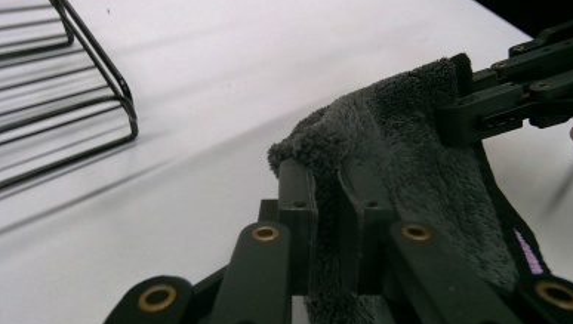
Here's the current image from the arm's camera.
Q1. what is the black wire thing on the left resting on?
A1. it's resting on a white surface.

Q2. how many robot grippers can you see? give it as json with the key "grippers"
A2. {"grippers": 2}

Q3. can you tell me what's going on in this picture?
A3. a pair of black robot grippers is holding a fuzzy dark grey cloth over a white surface, with part of a black wire rack at the left.

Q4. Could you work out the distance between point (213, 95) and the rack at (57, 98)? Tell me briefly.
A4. Around 10.5 centimeters, point to point.

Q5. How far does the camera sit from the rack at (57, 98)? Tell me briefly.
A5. Its depth is about 21.8 centimeters.

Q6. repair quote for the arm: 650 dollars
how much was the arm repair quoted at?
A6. the repair was quoted at 650 dollars.

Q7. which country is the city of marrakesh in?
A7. morocco

